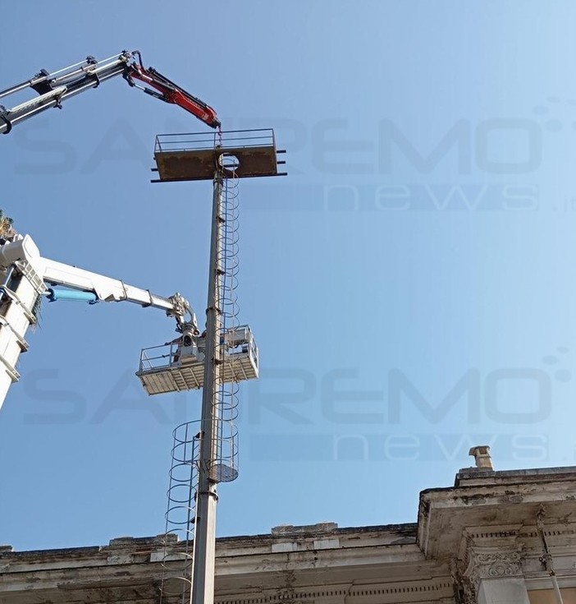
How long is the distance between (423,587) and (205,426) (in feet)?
20.8

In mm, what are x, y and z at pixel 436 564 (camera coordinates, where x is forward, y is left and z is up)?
(14016, -2875, -5069)

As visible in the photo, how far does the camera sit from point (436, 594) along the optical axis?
1405 cm

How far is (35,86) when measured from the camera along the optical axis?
53.1ft

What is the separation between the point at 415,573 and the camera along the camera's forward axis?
46.2 ft

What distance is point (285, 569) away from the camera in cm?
1376

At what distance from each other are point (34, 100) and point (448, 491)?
11.3 metres

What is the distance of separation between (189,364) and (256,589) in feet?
21.4

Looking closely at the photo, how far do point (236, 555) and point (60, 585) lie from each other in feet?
11.3

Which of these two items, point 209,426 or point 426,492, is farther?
point 426,492

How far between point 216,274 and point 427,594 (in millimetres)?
7441

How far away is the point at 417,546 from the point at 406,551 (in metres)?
0.22

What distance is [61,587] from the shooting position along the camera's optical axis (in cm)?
1393

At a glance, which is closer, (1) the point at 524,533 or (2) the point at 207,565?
(2) the point at 207,565

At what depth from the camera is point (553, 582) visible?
41.1ft

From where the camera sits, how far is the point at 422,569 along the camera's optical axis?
14062mm

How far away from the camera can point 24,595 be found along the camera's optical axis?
14062mm

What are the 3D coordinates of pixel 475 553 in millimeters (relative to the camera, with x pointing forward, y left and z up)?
(13203, -3410, -4566)

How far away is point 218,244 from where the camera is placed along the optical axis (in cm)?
1341

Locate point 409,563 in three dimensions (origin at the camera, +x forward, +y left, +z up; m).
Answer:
(13.88, -2.31, -4.99)
